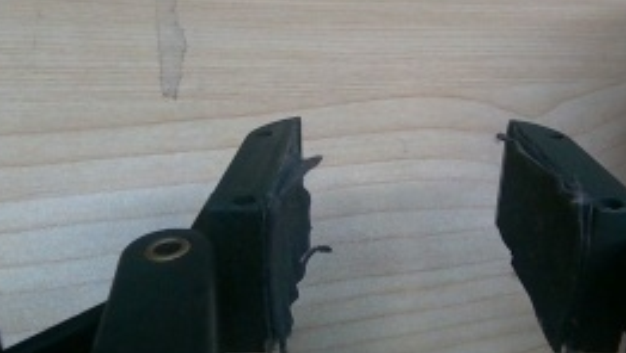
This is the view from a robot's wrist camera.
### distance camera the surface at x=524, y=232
Approximately 9.1 centimetres.

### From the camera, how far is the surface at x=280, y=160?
Close to 8.8 centimetres.

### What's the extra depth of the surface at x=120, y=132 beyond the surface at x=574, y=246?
7.6 centimetres more distance.

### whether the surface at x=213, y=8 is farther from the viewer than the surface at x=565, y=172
yes

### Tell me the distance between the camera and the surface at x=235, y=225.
Depth: 7.6 centimetres.

